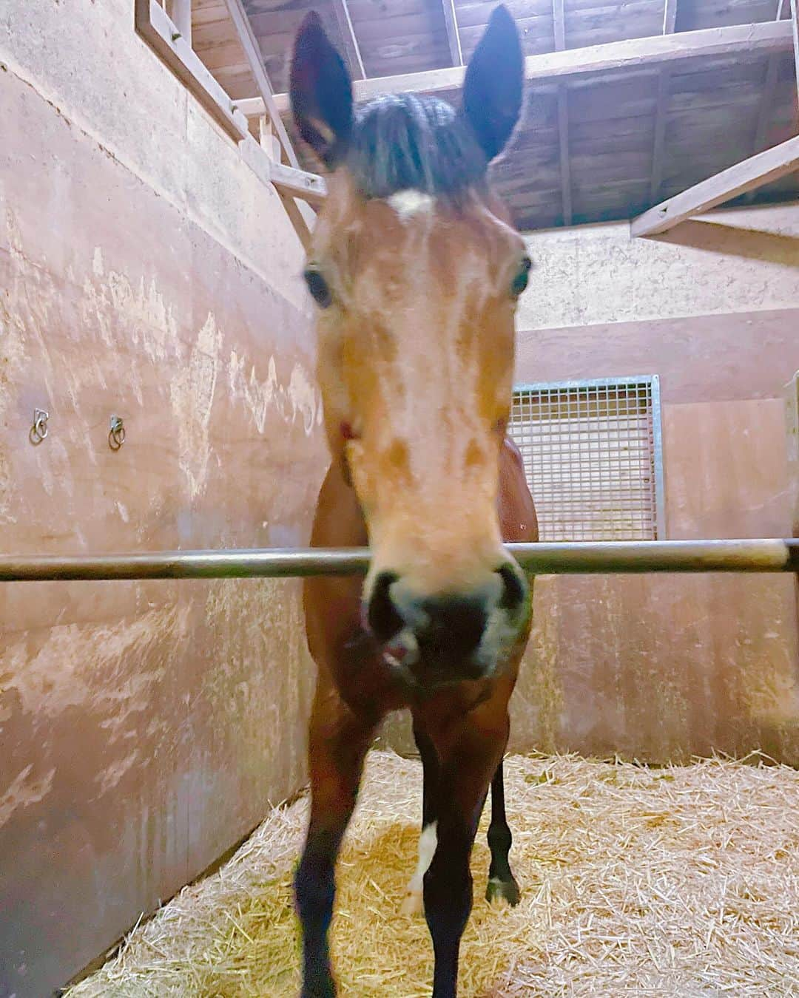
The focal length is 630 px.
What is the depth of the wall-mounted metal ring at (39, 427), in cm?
135.6
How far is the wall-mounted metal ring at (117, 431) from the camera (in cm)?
160.8
